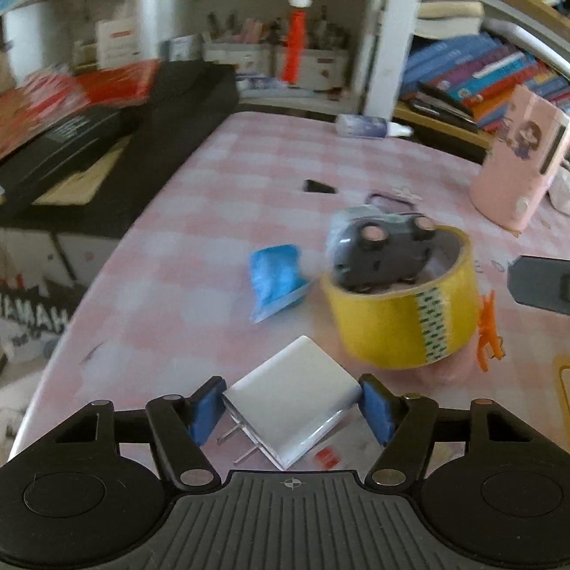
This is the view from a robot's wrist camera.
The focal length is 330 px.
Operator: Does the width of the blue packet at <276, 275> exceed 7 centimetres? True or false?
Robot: false
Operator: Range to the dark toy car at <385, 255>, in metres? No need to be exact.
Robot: 0.15 metres
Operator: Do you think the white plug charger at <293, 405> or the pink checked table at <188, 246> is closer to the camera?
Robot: the white plug charger
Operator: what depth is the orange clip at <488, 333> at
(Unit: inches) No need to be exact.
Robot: 7 inches
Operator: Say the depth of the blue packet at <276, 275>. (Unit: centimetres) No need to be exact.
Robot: 20 centimetres
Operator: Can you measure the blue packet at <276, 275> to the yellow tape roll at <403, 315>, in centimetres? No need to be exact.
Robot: 9 centimetres
